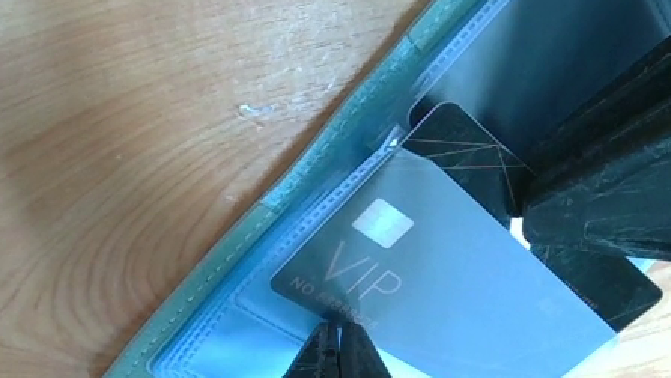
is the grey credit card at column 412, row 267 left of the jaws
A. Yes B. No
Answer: B
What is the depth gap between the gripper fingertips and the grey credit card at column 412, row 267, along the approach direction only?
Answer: 0.7 cm
